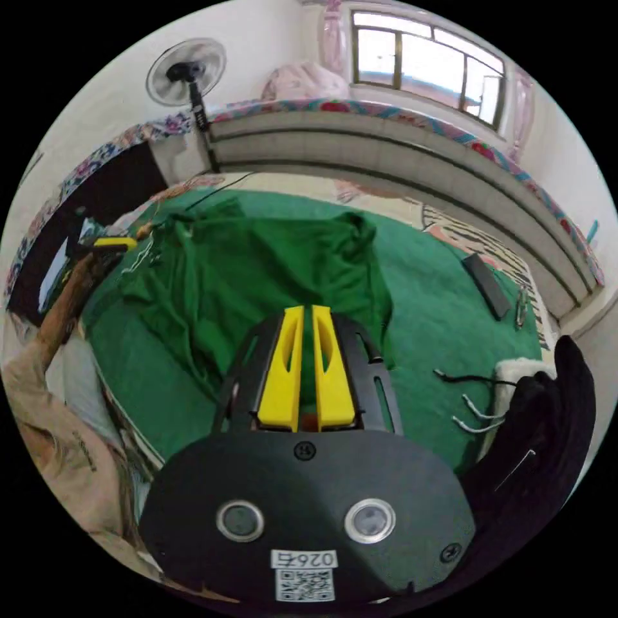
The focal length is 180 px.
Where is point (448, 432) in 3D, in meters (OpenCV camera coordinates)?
(0.257, 0.227, 0.235)

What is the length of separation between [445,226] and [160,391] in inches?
37.55

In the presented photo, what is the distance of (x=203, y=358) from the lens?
1.012 ft

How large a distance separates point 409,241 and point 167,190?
1292 mm

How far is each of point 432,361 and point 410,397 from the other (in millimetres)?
87

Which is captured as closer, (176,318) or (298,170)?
(176,318)

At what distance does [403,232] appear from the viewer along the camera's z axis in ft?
1.488

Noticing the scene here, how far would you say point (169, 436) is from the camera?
0.233m

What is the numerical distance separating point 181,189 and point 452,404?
1.360 m

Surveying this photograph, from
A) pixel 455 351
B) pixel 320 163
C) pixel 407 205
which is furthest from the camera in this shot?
pixel 320 163

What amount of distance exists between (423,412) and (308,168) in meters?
1.437

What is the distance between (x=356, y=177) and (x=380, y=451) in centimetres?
135.2

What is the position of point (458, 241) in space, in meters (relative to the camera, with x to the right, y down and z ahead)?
(0.507, -0.242, 0.474)

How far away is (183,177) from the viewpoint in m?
1.014

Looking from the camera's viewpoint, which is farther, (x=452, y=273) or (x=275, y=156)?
(x=275, y=156)

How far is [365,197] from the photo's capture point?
1.897 feet

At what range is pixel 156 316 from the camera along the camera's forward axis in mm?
348

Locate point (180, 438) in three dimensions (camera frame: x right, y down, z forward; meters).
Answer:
(-0.245, 0.237, 0.235)

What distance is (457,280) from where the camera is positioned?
15.07 inches

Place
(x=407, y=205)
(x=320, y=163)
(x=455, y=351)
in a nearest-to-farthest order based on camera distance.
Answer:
(x=455, y=351)
(x=407, y=205)
(x=320, y=163)

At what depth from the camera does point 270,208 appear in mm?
517

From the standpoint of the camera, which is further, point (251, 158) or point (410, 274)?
point (251, 158)

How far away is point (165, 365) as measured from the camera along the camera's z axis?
301 millimetres
